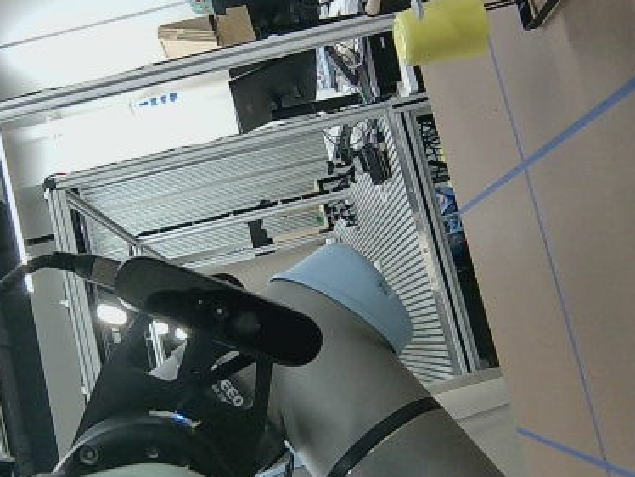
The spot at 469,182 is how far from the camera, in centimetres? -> around 139.0 centimetres
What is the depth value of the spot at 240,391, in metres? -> around 0.355 metres
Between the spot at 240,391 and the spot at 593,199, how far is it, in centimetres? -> around 66.2 centimetres
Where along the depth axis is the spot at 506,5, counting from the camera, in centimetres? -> around 94.8 centimetres
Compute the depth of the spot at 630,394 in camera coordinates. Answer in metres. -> around 0.928 metres
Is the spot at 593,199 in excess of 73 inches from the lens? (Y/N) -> N
